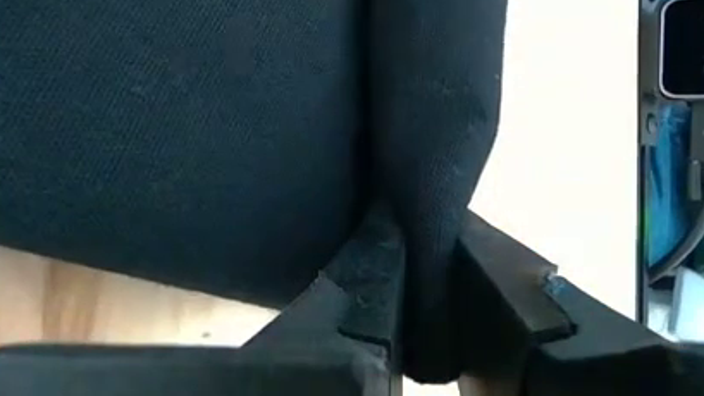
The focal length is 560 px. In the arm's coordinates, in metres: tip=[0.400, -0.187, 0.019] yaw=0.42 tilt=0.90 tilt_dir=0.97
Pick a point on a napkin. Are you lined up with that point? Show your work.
Napkin: at (419, 214)
Where the gripper would land if lowered straight down: (356, 233)
Error right in the picture ~ -0.011 m (measured parallel to the ground, though from here the point appears right of the landing spot)
Error up in the picture ~ 0.006 m
Picture right, in the arm's axes = (cos(yaw), sin(yaw)) = (cos(0.42), sin(0.42)) = (0.913, 0.408)
Picture up, in the arm's axes = (-sin(yaw), cos(yaw)) = (-0.408, 0.913)
Move = error right * picture right + error up * picture up = -0.011 * (0.913, 0.408) + 0.006 * (-0.408, 0.913) = (-0.012, 0.001) m
Target = tip + move = (0.400, -0.187) + (-0.012, 0.001) = (0.388, -0.186) m
Length of the move = sqrt((-0.012)**2 + 0.001**2) = 0.012 m
Lined up (within 0.02 m)? 0.012 < 0.02, so yes
